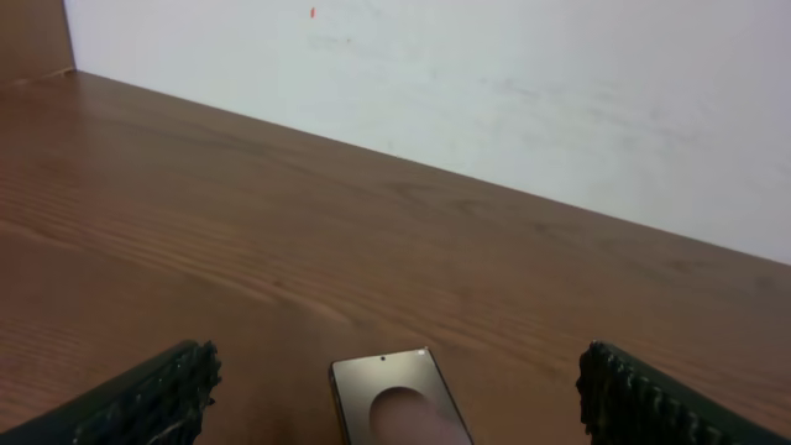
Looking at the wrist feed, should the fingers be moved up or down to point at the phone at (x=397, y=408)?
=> Shift down.
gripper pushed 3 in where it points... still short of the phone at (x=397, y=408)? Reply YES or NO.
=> YES.
